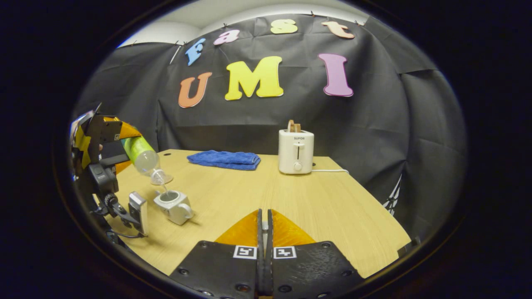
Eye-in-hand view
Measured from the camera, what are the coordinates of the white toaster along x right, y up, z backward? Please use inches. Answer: (3.9, 1.6, -17.4)
